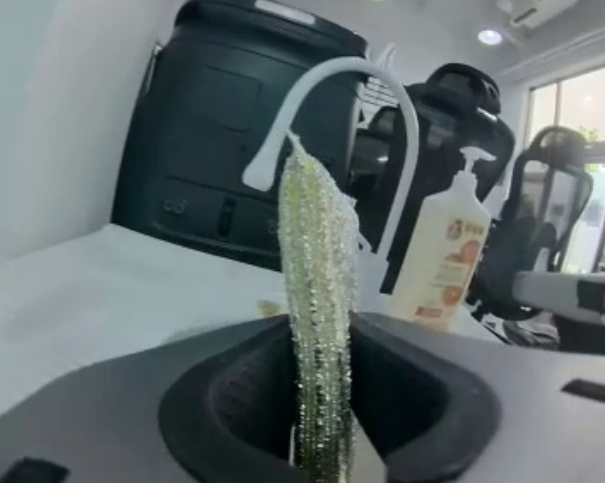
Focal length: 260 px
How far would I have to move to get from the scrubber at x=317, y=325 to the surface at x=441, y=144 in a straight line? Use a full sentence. From the scrubber at x=317, y=325 to the surface at x=441, y=144 it is 79.1 cm.
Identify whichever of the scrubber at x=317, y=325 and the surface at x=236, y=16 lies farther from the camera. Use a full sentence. Ranking the scrubber at x=317, y=325 and the surface at x=236, y=16 by depth, the farther comes out as the surface at x=236, y=16.
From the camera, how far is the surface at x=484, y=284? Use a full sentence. Along the camera's viewing axis, the surface at x=484, y=284 is 98.9 cm out.
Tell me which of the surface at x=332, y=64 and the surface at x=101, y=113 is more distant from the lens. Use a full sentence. Ranking the surface at x=332, y=64 and the surface at x=101, y=113 by depth, the farther comes out as the surface at x=101, y=113.
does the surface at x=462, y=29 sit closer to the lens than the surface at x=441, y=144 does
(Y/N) N.
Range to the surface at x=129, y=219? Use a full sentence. The distance between the camera and the surface at x=129, y=219 comes out to 52.1 cm.
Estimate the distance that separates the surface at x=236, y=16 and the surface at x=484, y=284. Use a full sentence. The real-world distance between the surface at x=236, y=16 and the surface at x=484, y=284 is approximately 129.6 cm.
